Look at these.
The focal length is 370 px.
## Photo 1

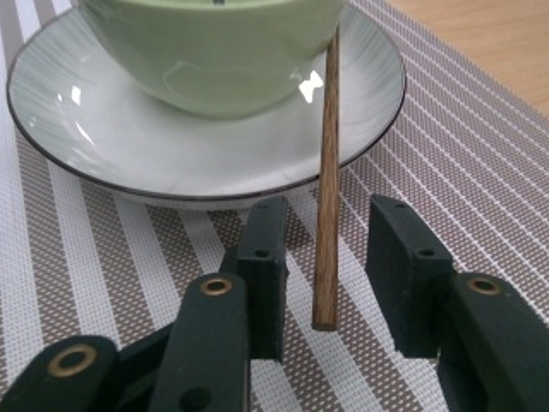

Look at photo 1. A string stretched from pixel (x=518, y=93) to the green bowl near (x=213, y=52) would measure 20 centimeters.
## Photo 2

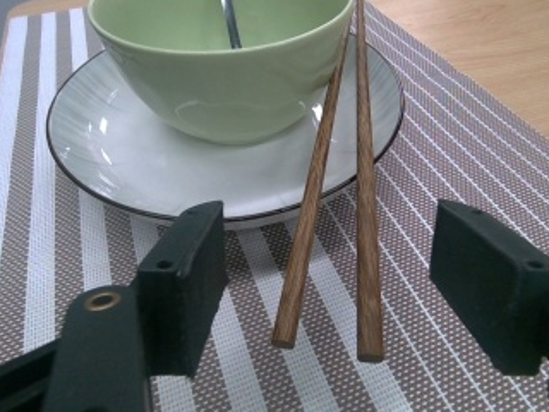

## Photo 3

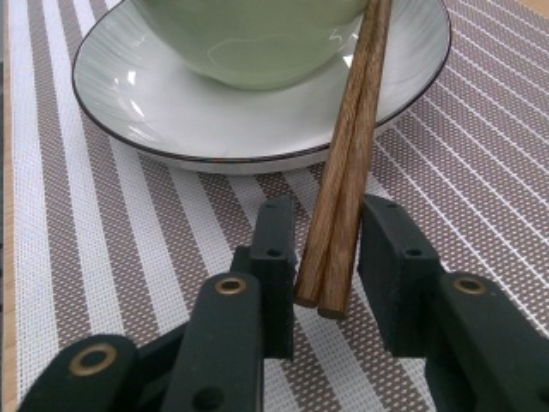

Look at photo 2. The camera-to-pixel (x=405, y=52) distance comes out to 28 centimeters.
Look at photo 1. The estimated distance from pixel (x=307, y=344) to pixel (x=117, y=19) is 13 centimeters.
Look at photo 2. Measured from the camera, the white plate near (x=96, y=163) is 19 centimeters away.
